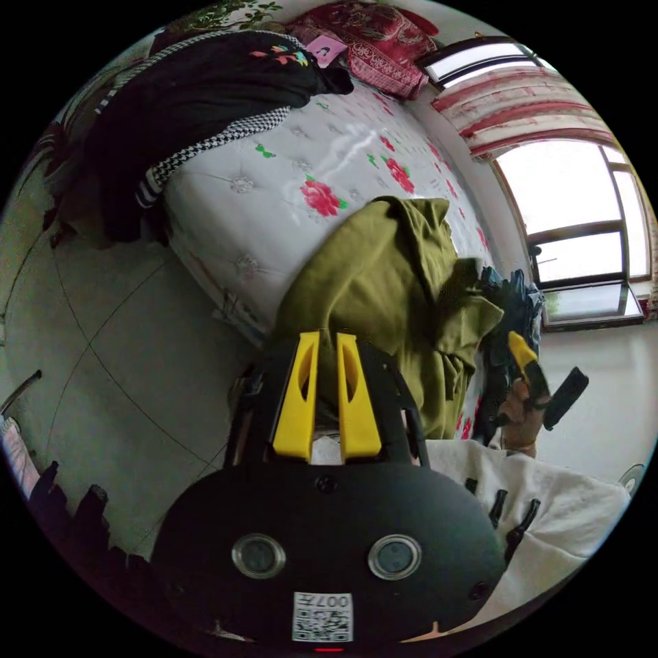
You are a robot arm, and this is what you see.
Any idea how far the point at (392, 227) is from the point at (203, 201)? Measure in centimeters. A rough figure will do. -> About 37 cm.
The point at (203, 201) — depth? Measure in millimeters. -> I'd estimate 201 mm.
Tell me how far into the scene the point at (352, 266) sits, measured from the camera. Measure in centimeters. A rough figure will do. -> I'd say 28 cm.
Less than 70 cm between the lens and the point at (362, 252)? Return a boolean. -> true
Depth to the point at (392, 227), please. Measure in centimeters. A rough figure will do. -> The point at (392, 227) sits about 38 cm away.
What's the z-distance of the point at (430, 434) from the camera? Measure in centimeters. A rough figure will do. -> Depth: 38 cm.
